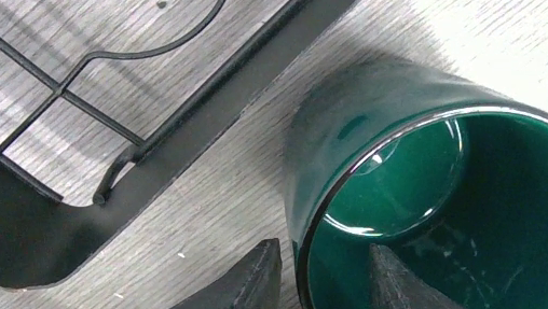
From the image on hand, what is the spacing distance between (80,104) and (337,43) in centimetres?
9.3

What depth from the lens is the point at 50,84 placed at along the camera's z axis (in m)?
0.156

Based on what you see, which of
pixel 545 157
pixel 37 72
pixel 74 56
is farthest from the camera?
pixel 74 56

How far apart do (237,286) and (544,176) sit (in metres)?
0.101

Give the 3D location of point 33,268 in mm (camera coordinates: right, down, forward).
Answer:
(-66, 32, 135)

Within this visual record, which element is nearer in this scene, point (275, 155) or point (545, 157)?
point (545, 157)

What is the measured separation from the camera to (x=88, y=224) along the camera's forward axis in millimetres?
155

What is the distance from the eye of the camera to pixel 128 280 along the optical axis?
0.694 feet

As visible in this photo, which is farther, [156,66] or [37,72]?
[156,66]

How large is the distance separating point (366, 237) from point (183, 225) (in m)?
0.078

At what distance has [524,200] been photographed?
14.9 cm

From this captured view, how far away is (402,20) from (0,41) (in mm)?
134

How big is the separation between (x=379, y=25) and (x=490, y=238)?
9.1 cm

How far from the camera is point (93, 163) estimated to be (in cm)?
19.1

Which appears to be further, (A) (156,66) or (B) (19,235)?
(A) (156,66)

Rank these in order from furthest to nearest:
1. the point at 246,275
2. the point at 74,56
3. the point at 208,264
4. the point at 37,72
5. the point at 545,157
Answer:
the point at 208,264 → the point at 74,56 → the point at 37,72 → the point at 545,157 → the point at 246,275

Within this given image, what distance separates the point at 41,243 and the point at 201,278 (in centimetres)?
8.2

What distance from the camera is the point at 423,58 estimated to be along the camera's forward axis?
7.30 inches

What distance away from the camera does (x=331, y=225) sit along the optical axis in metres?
0.193

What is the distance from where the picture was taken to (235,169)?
19.6 centimetres

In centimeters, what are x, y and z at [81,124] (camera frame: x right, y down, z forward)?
(-7.1, -1.1, 18.6)

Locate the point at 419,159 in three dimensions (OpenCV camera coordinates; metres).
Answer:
(0.061, 0.002, 0.190)

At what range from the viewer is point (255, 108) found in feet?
0.616
